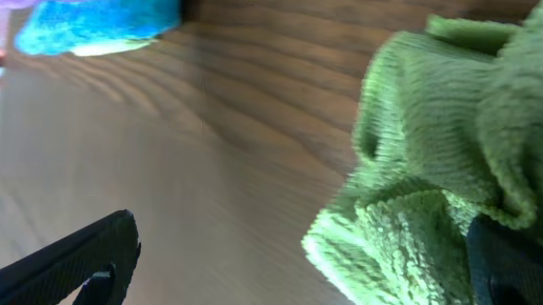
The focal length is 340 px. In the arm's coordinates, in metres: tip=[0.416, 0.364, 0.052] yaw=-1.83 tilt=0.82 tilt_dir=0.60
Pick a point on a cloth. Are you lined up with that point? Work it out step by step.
Cloth: pixel (497, 129)
Spot straight below the gripper: (344, 222)
Offset right in the picture ≈ 0.046 m
Offset up in the picture ≈ 0.031 m
Picture right, in the arm's axes = (cos(yaw), sin(yaw)) = (cos(-1.83), sin(-1.83)) = (-0.256, -0.967)
Picture up, in the arm's axes = (-sin(yaw), cos(yaw)) = (0.967, -0.256)
Move = offset right × picture right + offset up × picture up = 0.046 × (-0.256, -0.967) + 0.031 × (0.967, -0.256) = (0.018, -0.052) m
Goal = tip + move = (0.416, 0.364) + (0.018, -0.052) = (0.434, 0.312) m
Length of the move = √(0.018² + (-0.052)²) = 0.055 m
Lined up (within 0.02 m)? 0.055 ≥ 0.02, so no
